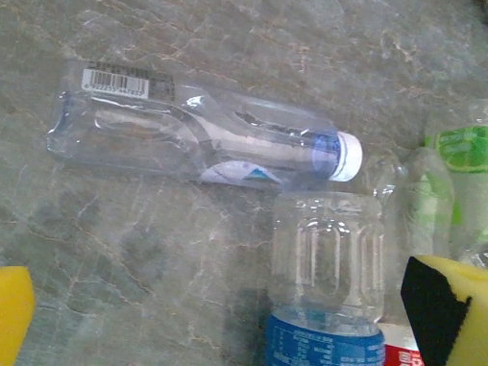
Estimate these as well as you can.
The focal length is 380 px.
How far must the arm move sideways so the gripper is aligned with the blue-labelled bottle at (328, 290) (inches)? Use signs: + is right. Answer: 2.3
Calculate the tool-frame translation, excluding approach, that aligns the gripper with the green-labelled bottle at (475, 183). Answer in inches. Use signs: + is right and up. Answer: 7.0, -2.7
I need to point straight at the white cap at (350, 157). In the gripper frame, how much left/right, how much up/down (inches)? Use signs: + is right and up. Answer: 3.3, -1.6
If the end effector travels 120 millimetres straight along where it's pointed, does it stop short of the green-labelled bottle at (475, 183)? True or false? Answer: True
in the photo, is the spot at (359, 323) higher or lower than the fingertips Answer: Lower
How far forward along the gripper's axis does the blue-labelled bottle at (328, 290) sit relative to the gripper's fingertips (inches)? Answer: 2.9
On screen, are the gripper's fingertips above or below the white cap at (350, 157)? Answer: Below
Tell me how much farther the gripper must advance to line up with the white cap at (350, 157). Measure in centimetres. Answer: 13.7
